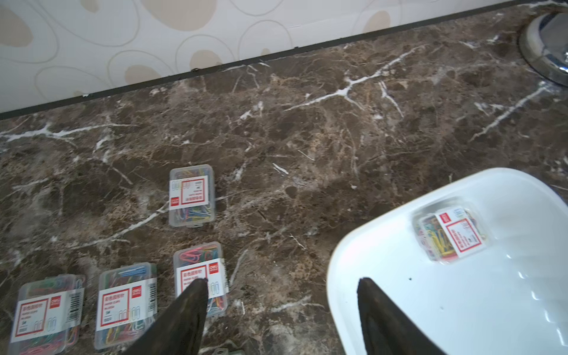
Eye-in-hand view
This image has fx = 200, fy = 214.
From the marble table at column 338, row 138, how far is the surface at column 505, row 108, in millimeters? A rough figure will do. Number only.
271
Depth of the marble table at column 338, row 138 from the viewer, in millimeters? A rough figure will do. Number only.
296
What's the distance to the surface at column 505, row 108 from the camera position, in millimeters? A rough figure will do. Number only.
311
Distance of the surface at column 461, row 145 from camera < 140 mm? Return a boolean.
False
Range to the surface at column 320, row 148, in millimeters? A rough figure will do. Number only.
291
Which one is closer to the lens, the surface at column 486, row 326 or the surface at column 170, row 338, in this image?
surface at column 170, row 338
Please report the distance between the lens and the surface at column 120, row 17. Measure in millimeters. A rough figure will do. Number only.
274
I'm checking: the surface at column 112, row 310 further than 400 mm from the camera? Return a boolean.
False
